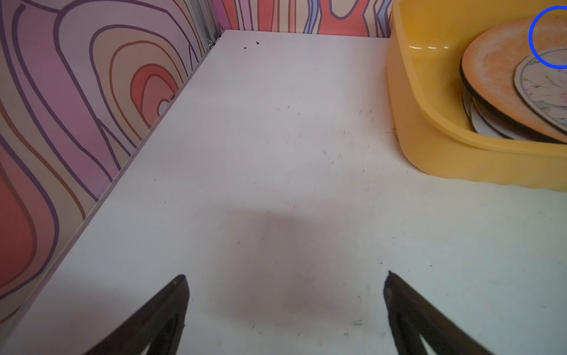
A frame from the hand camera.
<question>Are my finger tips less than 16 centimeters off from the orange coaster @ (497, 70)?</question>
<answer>No</answer>
